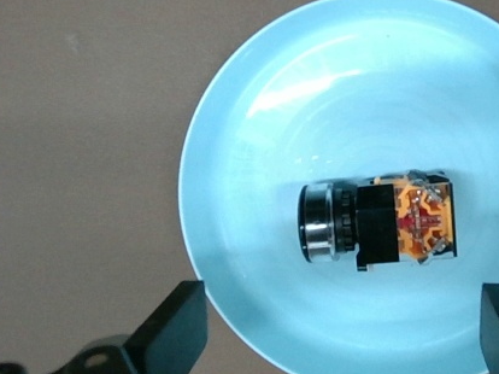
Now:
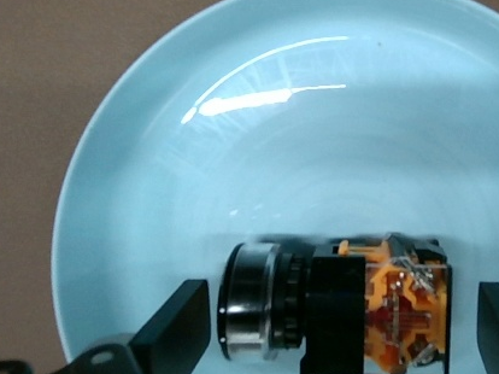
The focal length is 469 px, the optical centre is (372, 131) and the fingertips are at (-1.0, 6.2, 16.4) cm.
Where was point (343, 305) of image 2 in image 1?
[381, 216]
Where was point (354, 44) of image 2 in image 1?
[371, 38]
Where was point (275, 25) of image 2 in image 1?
[313, 31]
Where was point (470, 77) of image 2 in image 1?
[456, 54]
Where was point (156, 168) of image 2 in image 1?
[237, 142]
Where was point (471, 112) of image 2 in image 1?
[459, 78]
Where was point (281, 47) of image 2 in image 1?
[319, 45]
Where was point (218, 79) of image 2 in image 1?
[276, 73]
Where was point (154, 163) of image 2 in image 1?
[236, 138]
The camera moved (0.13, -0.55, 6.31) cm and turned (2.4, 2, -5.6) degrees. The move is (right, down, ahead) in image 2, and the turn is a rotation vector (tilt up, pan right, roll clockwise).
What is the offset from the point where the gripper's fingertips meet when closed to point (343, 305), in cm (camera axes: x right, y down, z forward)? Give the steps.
Match in image 1: (381, 216)
Lens distortion: small
Corrected for the turn = (381, 216) rotated by (-2.4, -2, 5.6) degrees = (355, 236)
Parallax in y = 236 - 305 = -69 px
Pixels from centre = 236 - 131 = 105 px
Depth = (focal length * move down - pixels from centre * move ahead) / parallax = (469 * (-0.55) - 105 * 6.31) / (-69) = (-257.95 - 662.55) / (-69) = -920.5 / (-69) = 13.3 cm
Right of the camera = (x - centre x) * depth / focal length = (343 - 372) * 13.3 / 469 = -0.8 cm
Down from the camera = (y - centre y) * depth / focal length = (305 - 131) * 13.3 / 469 = 4.9 cm
From the fingertips = (right, down, depth) - fingertips = (-0.8, 4.9, 13.3) - (-1.0, 6.2, 16.4) = (0.2, -1.3, -3.1) cm
Between the fingers? maybe
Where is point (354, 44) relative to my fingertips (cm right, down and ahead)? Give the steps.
Match in image 1: (371, 38)
Lens distortion: small
Corrected for the turn = (371, 38) rotated by (-2.4, -2, 5.6) degrees = (363, 58)
Parallax in y = 58 - 44 = 14 px
Pixels from centre = 58 - 131 = -73 px
Depth = (focal length * move down - pixels from centre * move ahead) / parallax = (469 * (-0.55) - (-73) * 6.31) / 14 = (-257.95 - (-460.63)) / 14 = 202.68 / 14 = 14.5 cm
Right of the camera = (x - centre x) * depth / focal length = (354 - 372) * 14.5 / 469 = -0.6 cm
Down from the camera = (y - centre y) * depth / focal length = (44 - 131) * 14.5 / 469 = -2.7 cm
From the fingertips = (right, down, depth) - fingertips = (-0.6, -2.7, 14.5) - (-1.0, 6.2, 16.4) = (0.4, -8.9, -1.9) cm
Between the fingers? no
